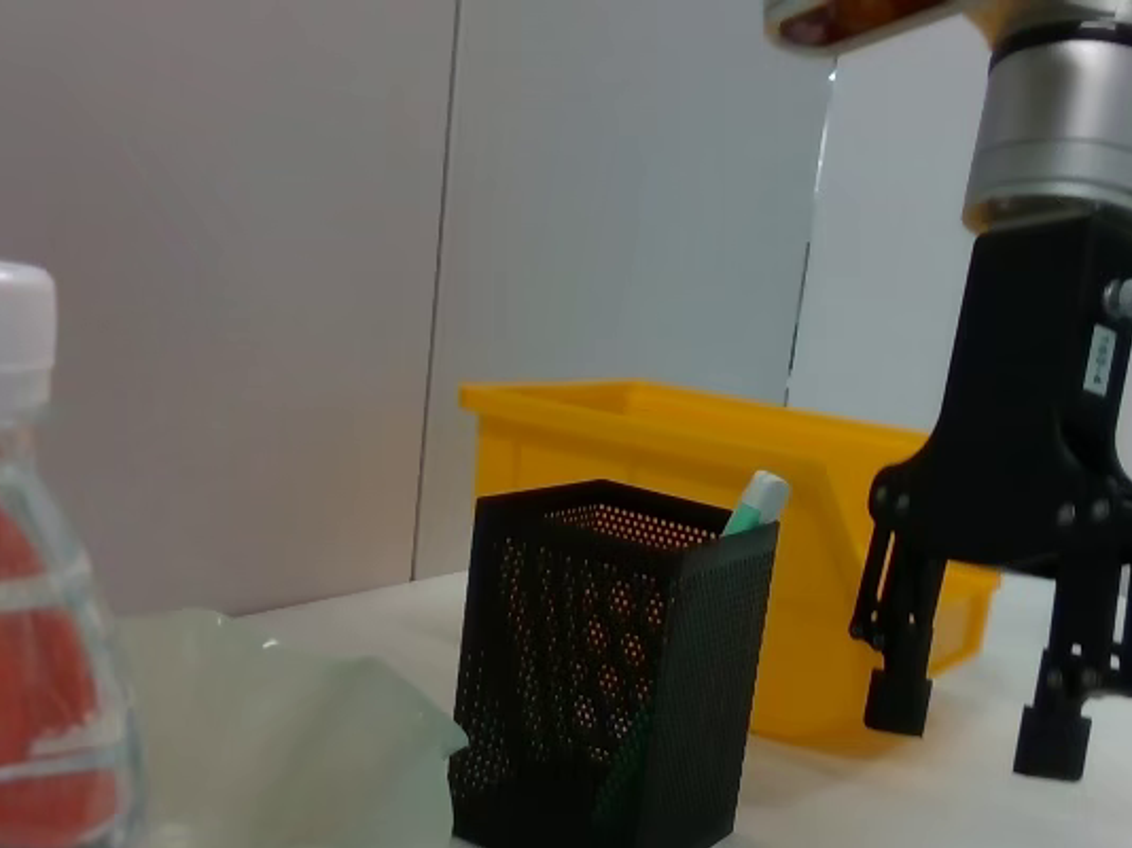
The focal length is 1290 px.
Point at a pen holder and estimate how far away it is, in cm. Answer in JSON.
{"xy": [611, 613], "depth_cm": 37.5}
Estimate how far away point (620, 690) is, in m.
0.377
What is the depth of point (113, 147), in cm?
51.2
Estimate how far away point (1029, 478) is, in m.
0.351
